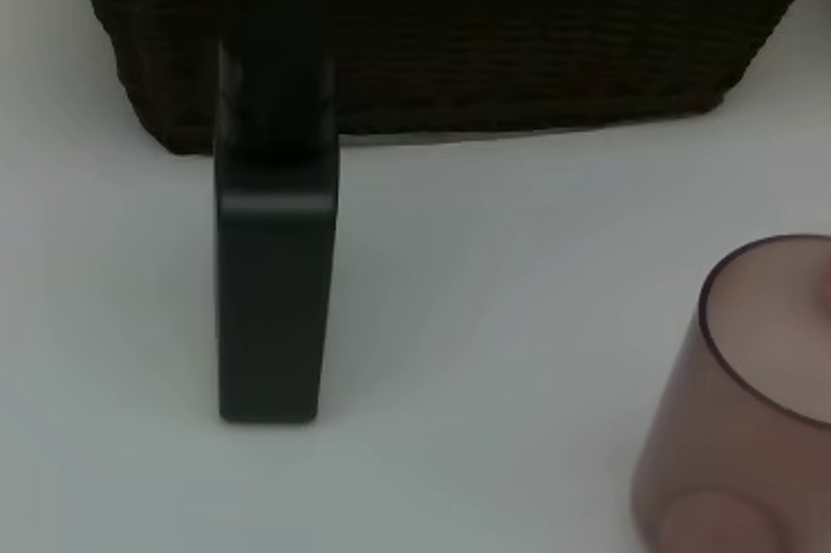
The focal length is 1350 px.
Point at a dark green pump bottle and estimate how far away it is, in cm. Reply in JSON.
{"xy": [276, 278], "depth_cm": 38.4}
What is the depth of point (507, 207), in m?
0.513
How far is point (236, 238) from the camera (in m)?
0.370
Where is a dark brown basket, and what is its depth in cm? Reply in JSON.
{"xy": [471, 21], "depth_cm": 47.9}
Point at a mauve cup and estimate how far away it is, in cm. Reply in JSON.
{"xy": [785, 437], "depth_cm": 34.4}
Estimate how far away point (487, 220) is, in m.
0.508
